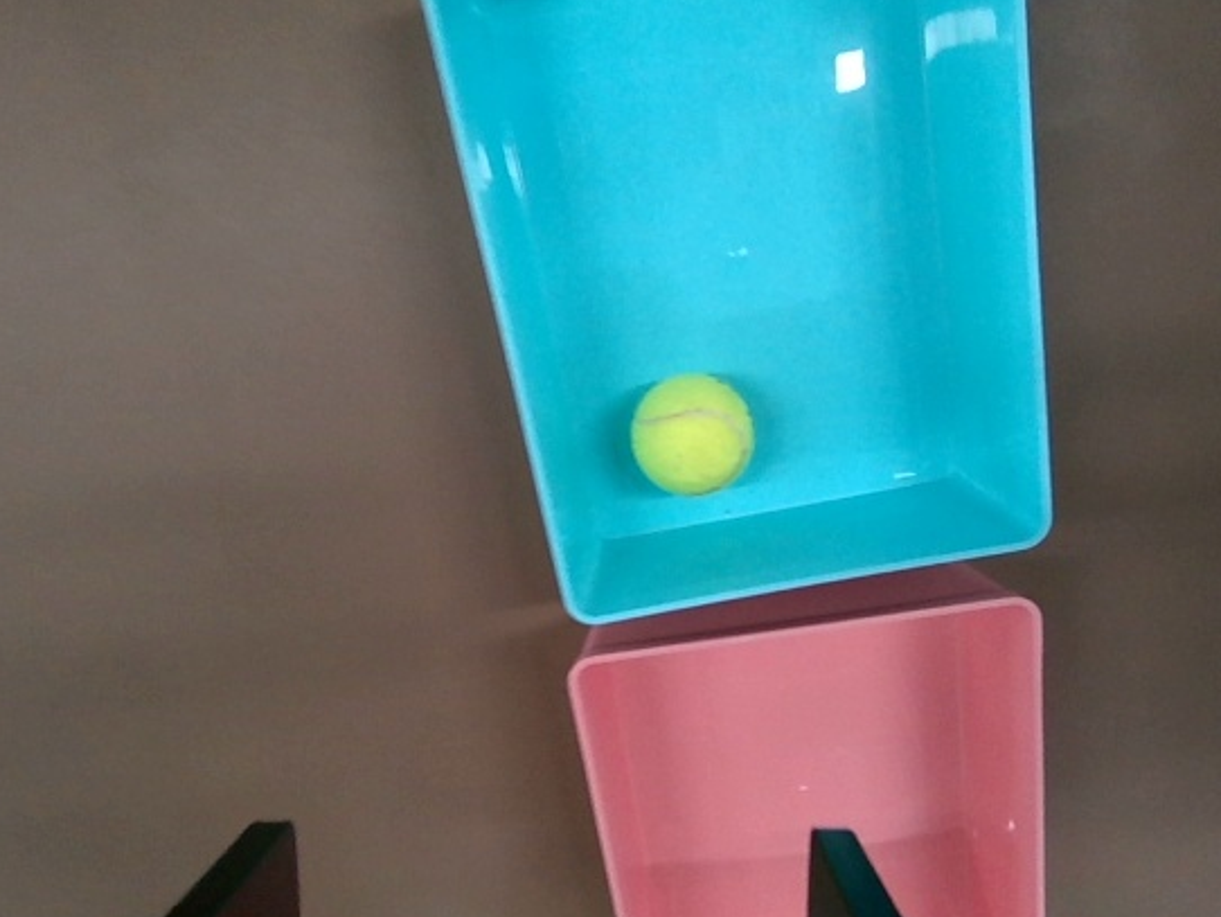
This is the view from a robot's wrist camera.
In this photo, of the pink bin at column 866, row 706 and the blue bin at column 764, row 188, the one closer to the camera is the blue bin.
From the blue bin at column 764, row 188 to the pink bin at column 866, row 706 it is 33 centimetres.
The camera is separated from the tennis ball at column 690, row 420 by 45 centimetres.
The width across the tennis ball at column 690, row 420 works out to 6 centimetres.
